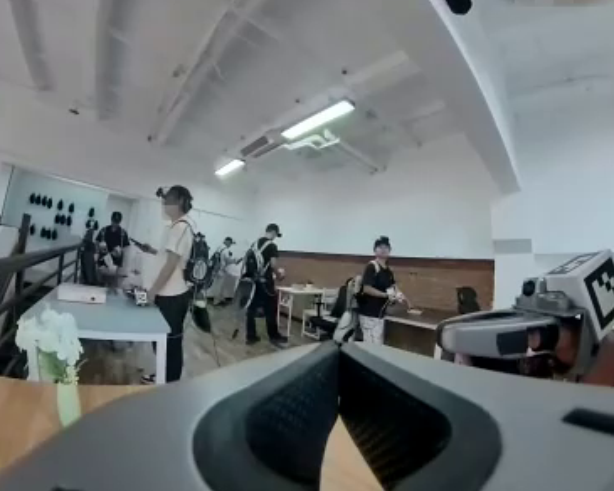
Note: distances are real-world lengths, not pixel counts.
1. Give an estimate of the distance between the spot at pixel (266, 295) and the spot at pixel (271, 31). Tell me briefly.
Just about 3.28 m.
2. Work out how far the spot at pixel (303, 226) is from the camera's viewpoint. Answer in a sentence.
I'd estimate 4.97 m.
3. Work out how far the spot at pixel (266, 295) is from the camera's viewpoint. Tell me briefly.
Roughly 3.77 m from the viewpoint.
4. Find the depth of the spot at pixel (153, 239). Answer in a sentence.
It's about 5.85 m away.
